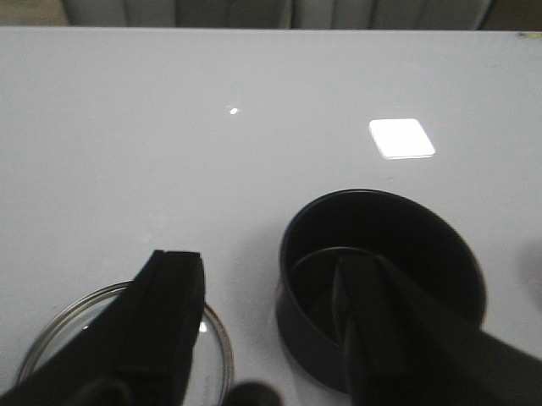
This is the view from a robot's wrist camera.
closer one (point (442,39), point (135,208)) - point (135,208)
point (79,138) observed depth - 54.2 centimetres
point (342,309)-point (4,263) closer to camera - point (342,309)
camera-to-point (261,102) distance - 63.6 centimetres
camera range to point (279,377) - 35.2 centimetres
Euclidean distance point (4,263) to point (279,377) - 28.7 centimetres
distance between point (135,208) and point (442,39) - 69.2 centimetres
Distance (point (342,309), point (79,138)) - 52.3 centimetres
